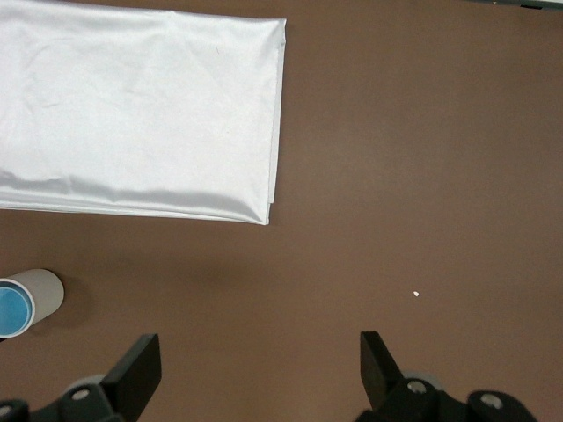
How far is the point at (138, 38) from where the picture was taken? [centimetres]
57.7 cm
please estimate depth for the point at (344, 62)
[centimetres]
58.9 cm
The point at (394, 238) from the point at (344, 62), distance? [centimetres]
32.2 cm
How much distance separates the camera from the point at (315, 205)? [centimetres]
60.6 cm
